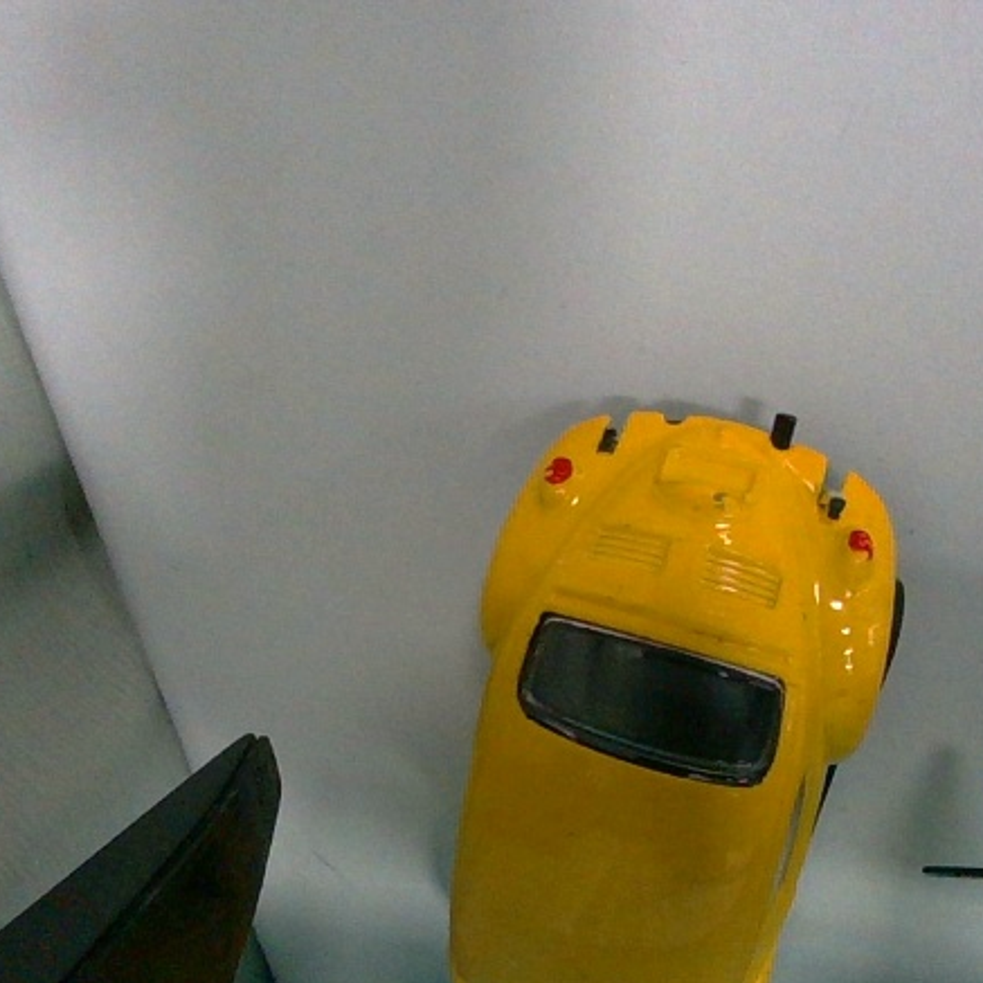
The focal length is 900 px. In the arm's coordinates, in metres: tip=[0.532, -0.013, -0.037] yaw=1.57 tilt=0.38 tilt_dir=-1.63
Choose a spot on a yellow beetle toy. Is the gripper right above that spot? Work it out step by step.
Yellow beetle toy: pixel (669, 745)
Spot straight below the gripper: (622, 741)
Error right in the image ≈ 0.007 m
Error up in the image ≈ 0.010 m
Image right, in the arm's axes = (cos(yaw), sin(yaw)) = (cos(1.57), sin(1.57)) = (0.001, 1.000)
Image up, in the arm's axes = (-sin(yaw), cos(yaw)) = (-1.000, 0.001)
Move = error right × image right + error up × image up = 0.007 × (0.001, 1.000) + 0.010 × (-1.000, 0.001) = (-0.010, 0.007) m
Goal = tip + move = (0.532, -0.013) + (-0.010, 0.007) = (0.522, -0.006) m
Length of the move = √((-0.010)² + 0.007²) = 0.012 m
Lined up (within 0.02 m)? 0.012 < 0.02, so yes
